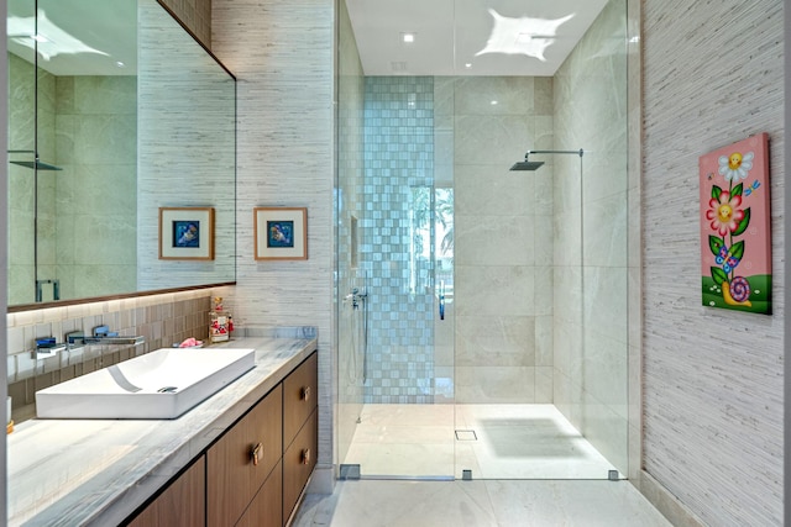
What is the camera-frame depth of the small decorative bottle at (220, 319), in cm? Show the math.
Edges: (220, 296), (220, 342)
True size across the line of sight ~ 23.8 cm
Size in the image = 342 - 296 = 46 px
Focal length ~ 440 px
Distance from the camera = focal length * true size / size in the image = 440 * 23.8 / 46 = 227.7 cm
